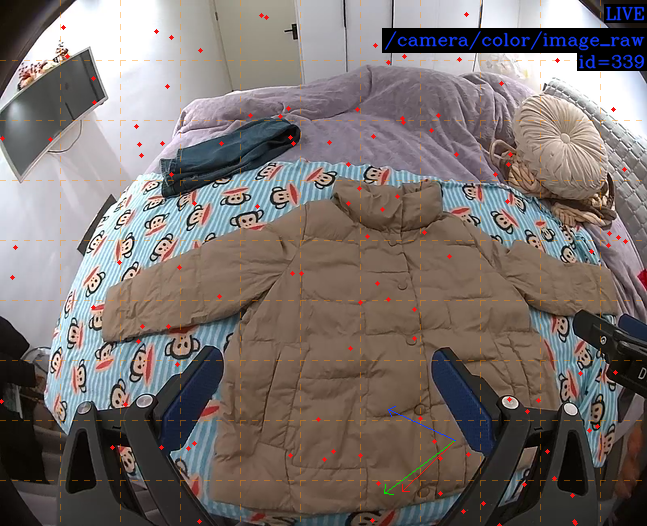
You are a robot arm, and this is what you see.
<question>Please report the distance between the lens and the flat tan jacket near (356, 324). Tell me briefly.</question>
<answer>It's roughly 36.9 cm from the lens.</answer>
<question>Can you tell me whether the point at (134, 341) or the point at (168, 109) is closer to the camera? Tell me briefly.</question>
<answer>The point at (134, 341) sits closer.</answer>
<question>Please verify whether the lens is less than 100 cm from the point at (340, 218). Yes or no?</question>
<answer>Yes</answer>
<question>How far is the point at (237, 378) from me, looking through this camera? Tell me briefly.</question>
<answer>It's 31.6 cm away.</answer>
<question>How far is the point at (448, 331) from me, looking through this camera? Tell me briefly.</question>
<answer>Around 35.4 cm.</answer>
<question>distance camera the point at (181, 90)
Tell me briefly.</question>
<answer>I'd say 147.6 cm.</answer>
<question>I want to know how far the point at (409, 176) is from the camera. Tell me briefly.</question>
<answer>Around 61.0 cm.</answer>
